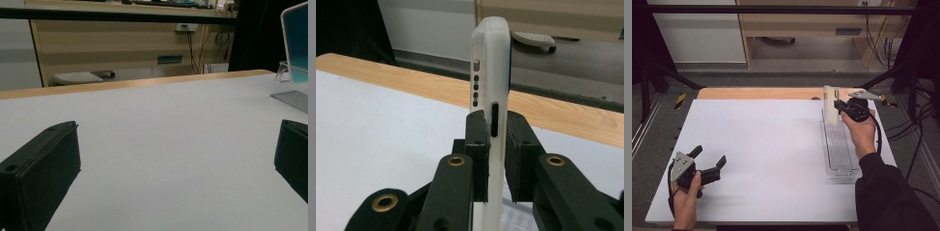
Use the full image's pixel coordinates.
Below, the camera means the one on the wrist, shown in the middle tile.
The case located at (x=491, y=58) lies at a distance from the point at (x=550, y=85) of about 144 cm.
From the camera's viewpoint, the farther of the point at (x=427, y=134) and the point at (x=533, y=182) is the point at (x=427, y=134).
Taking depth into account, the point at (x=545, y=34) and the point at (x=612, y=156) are 112 cm apart.
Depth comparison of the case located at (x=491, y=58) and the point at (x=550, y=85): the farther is the point at (x=550, y=85).
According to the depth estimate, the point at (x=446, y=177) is 6 cm from the camera.
